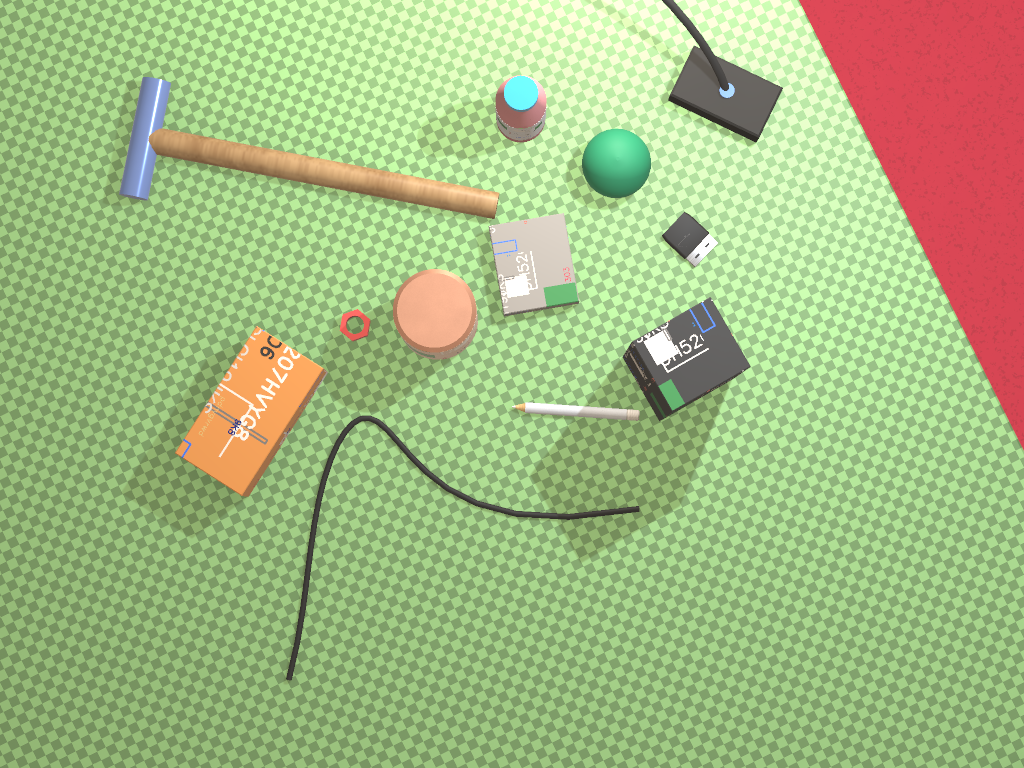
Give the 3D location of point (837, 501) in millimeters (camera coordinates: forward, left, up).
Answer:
(2515, -299, -108)

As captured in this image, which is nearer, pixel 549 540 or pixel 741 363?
pixel 741 363

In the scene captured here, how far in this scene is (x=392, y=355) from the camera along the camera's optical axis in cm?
252.2

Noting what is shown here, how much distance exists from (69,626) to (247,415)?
0.262m

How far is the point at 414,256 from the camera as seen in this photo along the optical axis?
252.7 centimetres

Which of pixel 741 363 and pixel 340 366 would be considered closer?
pixel 741 363

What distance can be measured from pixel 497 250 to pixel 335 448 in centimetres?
23.5

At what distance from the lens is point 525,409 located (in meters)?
2.510

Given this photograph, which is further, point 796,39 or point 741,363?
point 796,39

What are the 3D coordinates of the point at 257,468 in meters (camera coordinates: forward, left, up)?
(2.453, 0.228, -0.076)

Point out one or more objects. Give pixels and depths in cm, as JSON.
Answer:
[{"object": "plug", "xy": [689, 239], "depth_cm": 251.8}, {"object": "box", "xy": [251, 412], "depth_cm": 245.6}]

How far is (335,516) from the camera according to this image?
251.5cm

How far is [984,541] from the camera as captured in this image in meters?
2.513

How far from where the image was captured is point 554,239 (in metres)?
2.502

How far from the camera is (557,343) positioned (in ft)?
8.277

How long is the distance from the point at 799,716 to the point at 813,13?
4.104 feet

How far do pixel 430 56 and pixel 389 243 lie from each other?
0.178 m

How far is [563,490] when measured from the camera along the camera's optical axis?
251.6 cm
